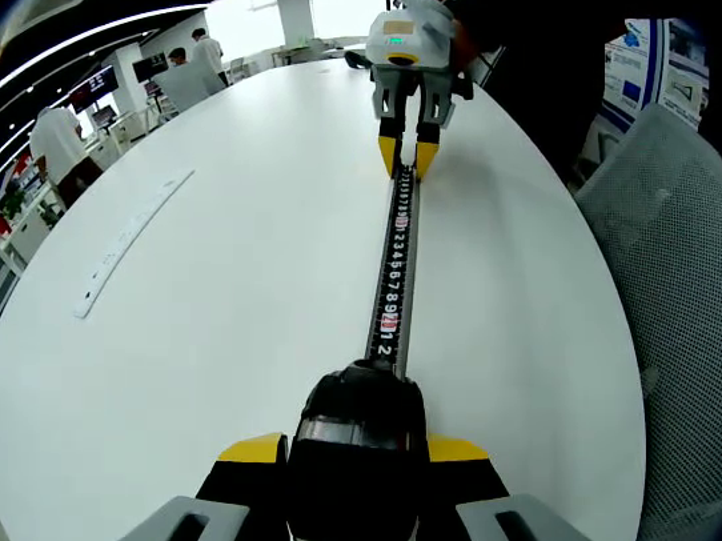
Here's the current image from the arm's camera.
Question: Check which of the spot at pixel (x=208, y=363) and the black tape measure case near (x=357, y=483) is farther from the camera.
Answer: My answer is the spot at pixel (x=208, y=363).

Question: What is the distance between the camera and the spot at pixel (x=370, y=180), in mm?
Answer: 315 millimeters or so.

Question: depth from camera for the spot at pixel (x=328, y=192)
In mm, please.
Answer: I'd estimate 304 millimeters.

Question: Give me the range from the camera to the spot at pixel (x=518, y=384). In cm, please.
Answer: Close to 15.4 centimeters.

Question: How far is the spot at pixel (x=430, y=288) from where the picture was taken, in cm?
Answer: Roughly 21.0 centimeters.

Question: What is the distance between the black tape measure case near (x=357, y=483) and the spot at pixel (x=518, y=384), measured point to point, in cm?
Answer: Approximately 14.1 centimeters.

